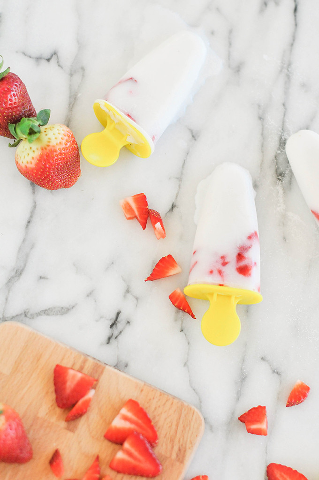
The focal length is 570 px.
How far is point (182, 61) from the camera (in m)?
0.34
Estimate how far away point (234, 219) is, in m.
0.33
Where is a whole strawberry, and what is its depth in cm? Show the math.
Pixel: (46, 152)
Opposite edges: (22, 119), (70, 186)
Size in pixels = sqrt((70 - 22)**2 + (186 - 119)**2) = 82 px
Actual size ~ 4.7 cm
Distance from the camera = focal length * actual size / size in pixels = 570 * 4.7 / 82 = 32.7 cm
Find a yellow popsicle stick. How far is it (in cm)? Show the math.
Pixel: (221, 311)
Opposite edges: (216, 285), (228, 344)
Size in pixels = sqrt((228 - 216)**2 + (344 - 285)**2) = 60 px
Actual size ~ 3.4 cm
Distance from the camera = focal length * actual size / size in pixels = 570 * 3.4 / 60 = 32.3 cm
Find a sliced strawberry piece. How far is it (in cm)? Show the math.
Pixel: (132, 424)
Opposite edges: (108, 426), (152, 423)
Size in pixels = sqrt((152 - 108)**2 + (426 - 423)**2) = 44 px
Actual size ~ 2.4 cm
Distance from the camera = focal length * actual size / size in pixels = 570 * 2.4 / 44 = 31.1 cm
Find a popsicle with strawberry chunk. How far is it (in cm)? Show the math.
Pixel: (225, 251)
Opposite edges: (221, 343), (228, 162)
Size in pixels = sqrt((228 - 221)**2 + (343 - 162)**2) = 181 px
Actual size ~ 10.5 cm
Distance from the camera = focal length * actual size / size in pixels = 570 * 10.5 / 181 = 33.1 cm
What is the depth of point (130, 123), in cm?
32.7
